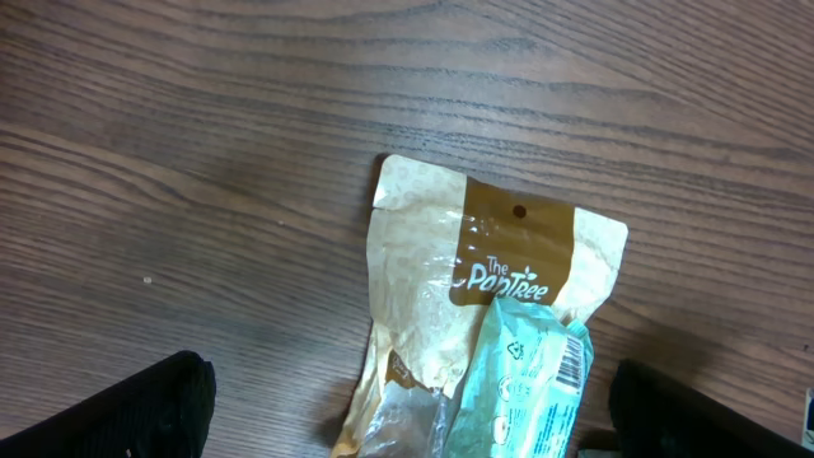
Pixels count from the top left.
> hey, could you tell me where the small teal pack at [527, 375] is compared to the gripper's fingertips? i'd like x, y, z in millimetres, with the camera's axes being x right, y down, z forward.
58, 37, 105
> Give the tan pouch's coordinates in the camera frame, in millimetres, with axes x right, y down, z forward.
30, 5, 201
